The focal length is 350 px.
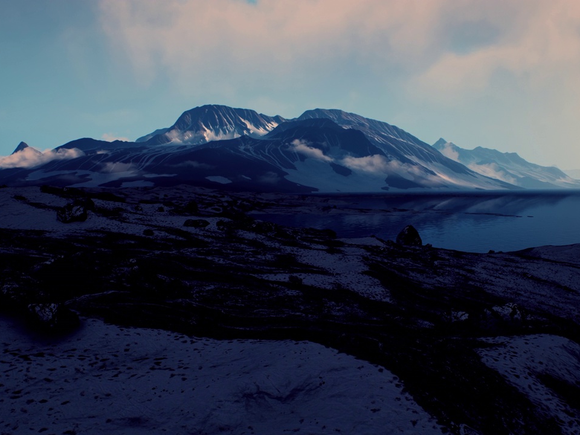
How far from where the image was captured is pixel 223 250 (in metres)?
34.6

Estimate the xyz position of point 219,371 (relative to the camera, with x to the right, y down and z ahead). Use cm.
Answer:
(-276, 615, 1426)

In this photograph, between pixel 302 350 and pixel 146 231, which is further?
pixel 146 231

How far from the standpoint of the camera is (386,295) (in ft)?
82.7

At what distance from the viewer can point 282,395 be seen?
1251 centimetres

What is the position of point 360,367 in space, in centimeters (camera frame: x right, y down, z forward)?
(279, 590, 1367)

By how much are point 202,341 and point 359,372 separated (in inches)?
309

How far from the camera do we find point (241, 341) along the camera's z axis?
56.6 ft

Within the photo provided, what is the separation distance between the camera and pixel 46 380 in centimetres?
1298

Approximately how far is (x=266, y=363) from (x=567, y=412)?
11391mm

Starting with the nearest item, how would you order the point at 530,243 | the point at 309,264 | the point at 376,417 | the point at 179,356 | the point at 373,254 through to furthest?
the point at 376,417 < the point at 179,356 < the point at 309,264 < the point at 373,254 < the point at 530,243

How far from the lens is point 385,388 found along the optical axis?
12192 mm

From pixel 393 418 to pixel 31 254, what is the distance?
25.9 meters

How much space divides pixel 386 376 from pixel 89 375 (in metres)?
11.1

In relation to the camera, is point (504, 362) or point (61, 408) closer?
point (61, 408)

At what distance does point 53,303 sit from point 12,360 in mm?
3445

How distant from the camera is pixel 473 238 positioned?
231 ft

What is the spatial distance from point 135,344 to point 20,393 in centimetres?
481

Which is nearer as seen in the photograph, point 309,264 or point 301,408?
point 301,408

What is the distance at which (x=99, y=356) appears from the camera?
15.2 m

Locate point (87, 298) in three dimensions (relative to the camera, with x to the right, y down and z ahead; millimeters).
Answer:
(-11261, 4571, 20473)

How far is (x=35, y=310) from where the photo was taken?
54.7 ft

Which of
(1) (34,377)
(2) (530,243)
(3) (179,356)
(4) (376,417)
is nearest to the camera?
(4) (376,417)
